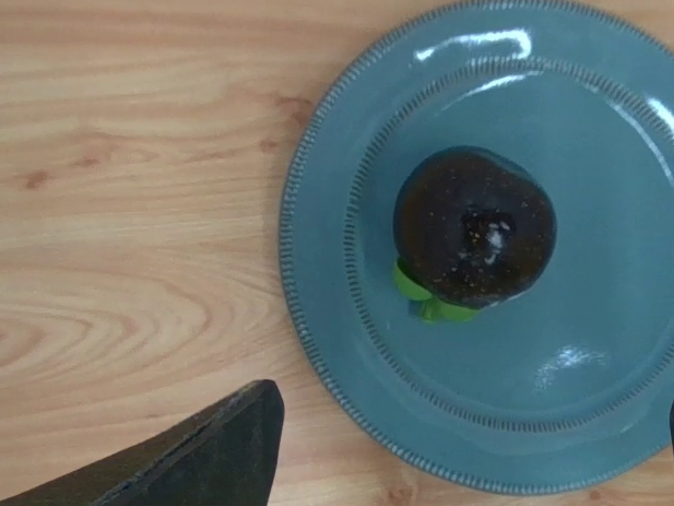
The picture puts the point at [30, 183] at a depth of 0.331 m.
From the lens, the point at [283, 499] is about 0.316 m away.
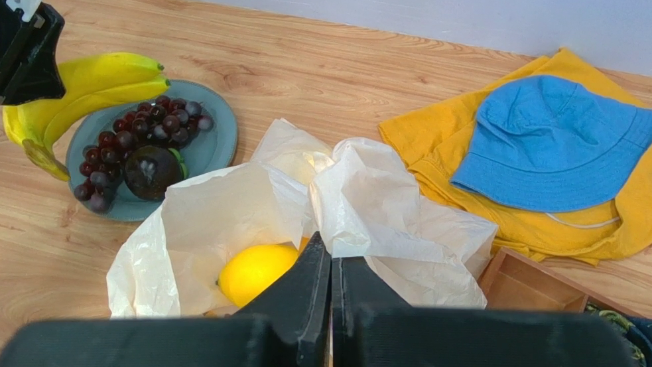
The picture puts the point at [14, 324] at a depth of 0.463 m.
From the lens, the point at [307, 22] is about 0.695 m away.
